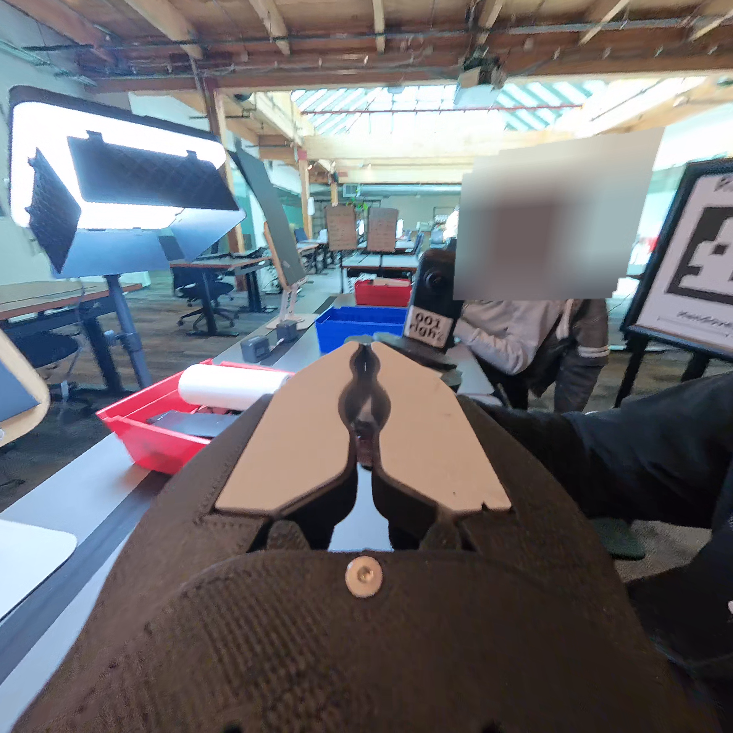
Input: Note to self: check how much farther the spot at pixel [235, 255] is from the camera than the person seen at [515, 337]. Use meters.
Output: 2.61 metres
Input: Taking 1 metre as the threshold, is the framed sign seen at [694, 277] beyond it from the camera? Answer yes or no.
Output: No
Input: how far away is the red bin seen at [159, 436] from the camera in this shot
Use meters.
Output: 0.42 metres
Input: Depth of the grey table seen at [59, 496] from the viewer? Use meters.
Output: 0.44 metres
